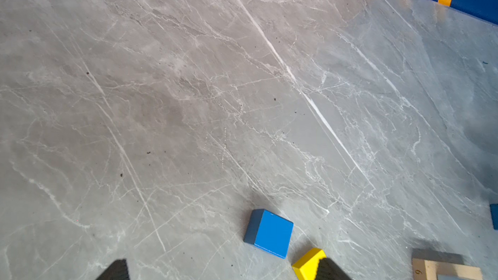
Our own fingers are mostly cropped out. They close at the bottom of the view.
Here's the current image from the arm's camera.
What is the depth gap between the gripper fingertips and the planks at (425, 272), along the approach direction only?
9.6cm
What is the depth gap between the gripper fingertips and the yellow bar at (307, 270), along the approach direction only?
8.0cm
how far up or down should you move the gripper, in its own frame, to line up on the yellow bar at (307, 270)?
down 11.1cm
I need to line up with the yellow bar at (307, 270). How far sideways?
right 7.8cm
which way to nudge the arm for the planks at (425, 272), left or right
right
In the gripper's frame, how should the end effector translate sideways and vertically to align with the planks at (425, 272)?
right 21.0cm, down 13.8cm
